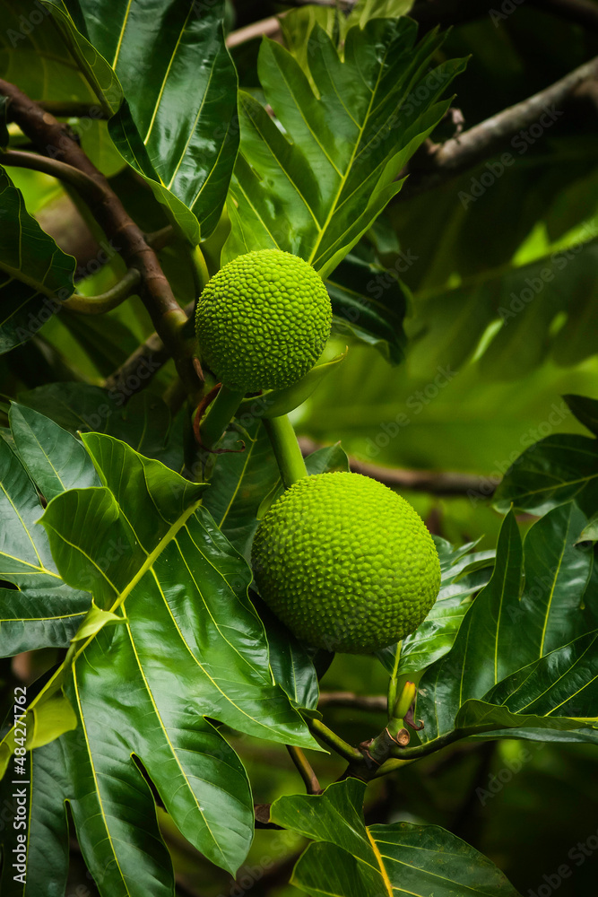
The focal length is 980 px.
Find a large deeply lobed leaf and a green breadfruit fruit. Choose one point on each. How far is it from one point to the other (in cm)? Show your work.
Large deeply lobed leaf: at (332, 138), depth ≈ 95.7 cm
Green breadfruit fruit: at (345, 562), depth ≈ 76.9 cm
Difference in the image plane ≈ 39.2 cm
Depth difference = 95.7 - 76.9 = 18.8 cm
Distance = √(difference in the image plane² + depth difference²) = √(39.2² + 18.8²) = 43.5 cm
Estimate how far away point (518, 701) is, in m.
0.806
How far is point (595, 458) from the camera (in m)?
1.150
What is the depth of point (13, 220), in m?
0.835
